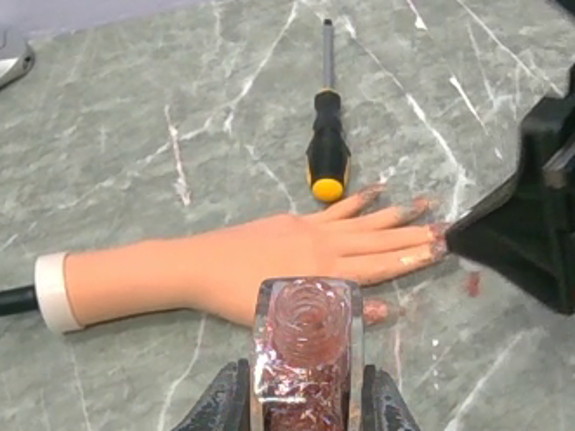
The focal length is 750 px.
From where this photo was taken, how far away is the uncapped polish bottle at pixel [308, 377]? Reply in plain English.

The camera is separated from the uncapped polish bottle at pixel [308, 377] by 13.1 centimetres.

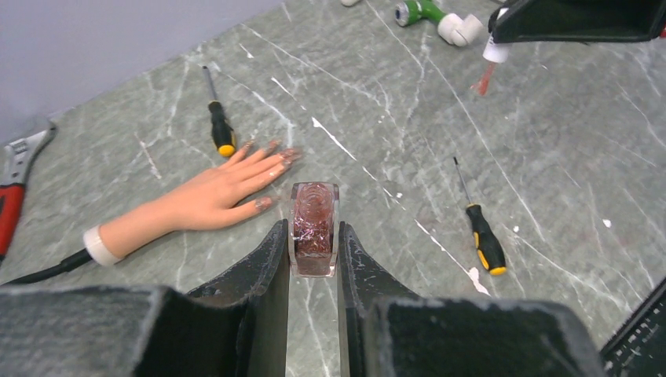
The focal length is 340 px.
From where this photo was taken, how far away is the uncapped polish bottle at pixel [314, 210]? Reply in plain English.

The camera is separated from the uncapped polish bottle at pixel [314, 210] by 13.5 centimetres.

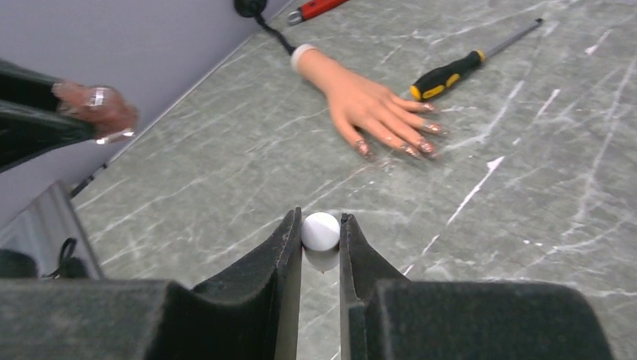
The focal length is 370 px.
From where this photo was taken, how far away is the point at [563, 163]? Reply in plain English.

The camera is separated from the point at [563, 163] by 36.0 centimetres.

